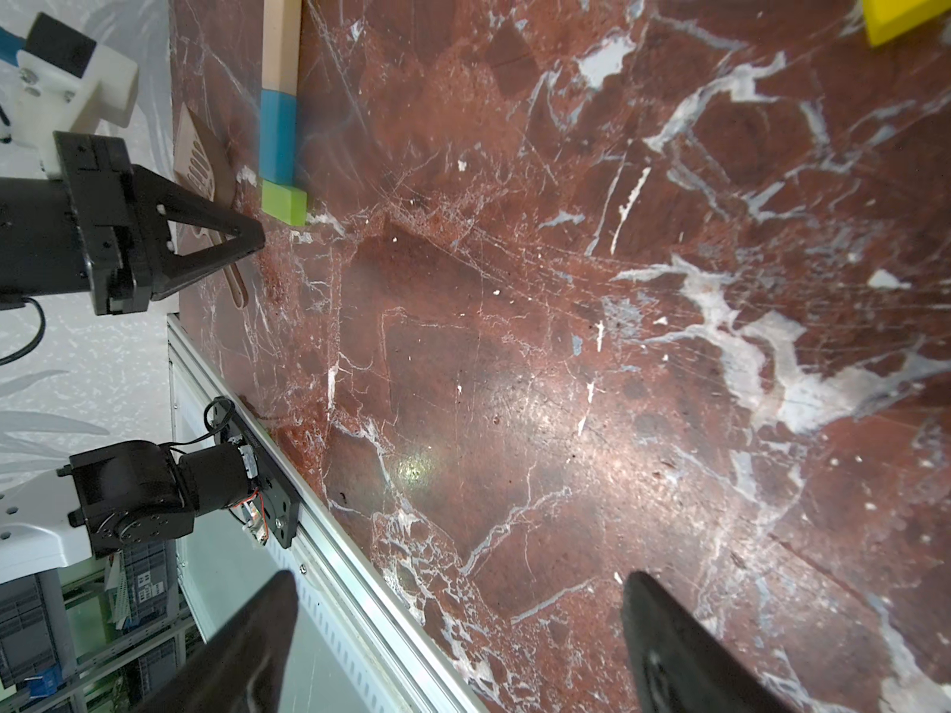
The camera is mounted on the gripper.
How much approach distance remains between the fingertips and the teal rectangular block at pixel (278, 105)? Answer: around 28.3 centimetres
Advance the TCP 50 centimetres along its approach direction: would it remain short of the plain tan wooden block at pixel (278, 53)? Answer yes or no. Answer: no
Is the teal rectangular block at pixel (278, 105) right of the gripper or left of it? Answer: left
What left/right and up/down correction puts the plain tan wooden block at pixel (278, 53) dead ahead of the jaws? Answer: left 13.2 centimetres / up 14.3 centimetres
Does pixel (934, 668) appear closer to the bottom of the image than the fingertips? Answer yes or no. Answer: yes
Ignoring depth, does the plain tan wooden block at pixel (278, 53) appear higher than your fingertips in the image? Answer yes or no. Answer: yes
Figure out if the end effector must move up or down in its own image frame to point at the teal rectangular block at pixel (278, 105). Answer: up
